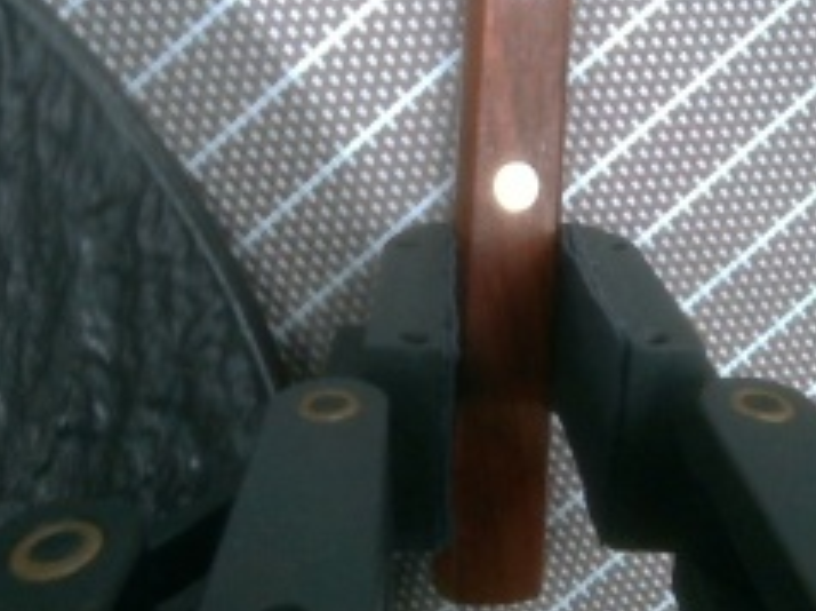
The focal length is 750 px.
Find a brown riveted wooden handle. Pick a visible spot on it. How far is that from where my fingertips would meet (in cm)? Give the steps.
Where the fingertips would meet: at (496, 277), depth ≈ 11.2 cm
Brown riveted wooden handle: at (516, 36), depth ≈ 8.2 cm
Ahead = object depth - fingertip depth = 8.2 - 11.2 = -3.0 cm
Right of the fingertips ≈ 0.0 cm
Down from the fingertips ≈ -2.8 cm
Total distance = √(ahead² + right² + down²) = √((-3.0)² + 0.0² + (-2.8)²) = 4.1 cm
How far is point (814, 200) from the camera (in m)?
0.113
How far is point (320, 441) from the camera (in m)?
0.062
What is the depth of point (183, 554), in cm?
6.3
